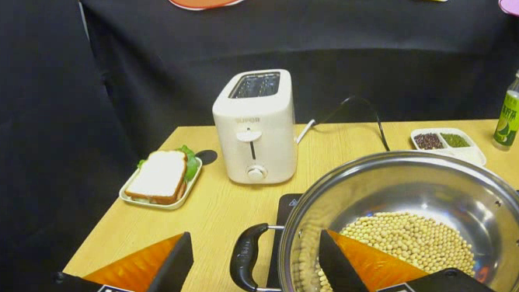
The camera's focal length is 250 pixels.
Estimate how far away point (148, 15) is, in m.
0.54
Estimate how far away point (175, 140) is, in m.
0.59
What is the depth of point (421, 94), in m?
0.58
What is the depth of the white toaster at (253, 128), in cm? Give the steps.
Real span: about 11.7 cm
Endpoints: (217, 131), (294, 125)
Span in the image = sqrt((294 - 217)^2 + (131 - 125)^2) = 77 px
Distance = focal length * real span / span in the image = 250 * 11.7 / 77 = 38.0 cm
